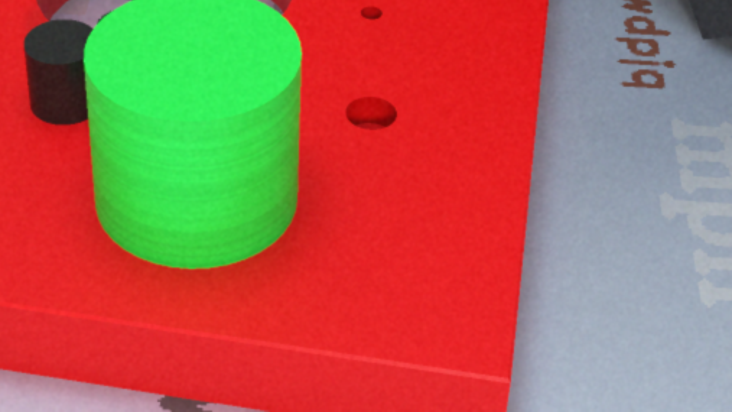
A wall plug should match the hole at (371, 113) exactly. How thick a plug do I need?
0.4 inches.
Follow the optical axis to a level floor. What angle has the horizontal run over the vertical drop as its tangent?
47 deg.
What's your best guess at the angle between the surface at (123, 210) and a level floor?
90 deg.
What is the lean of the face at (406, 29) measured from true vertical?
90 deg.
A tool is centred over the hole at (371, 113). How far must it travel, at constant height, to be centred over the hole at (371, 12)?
1.2 inches.
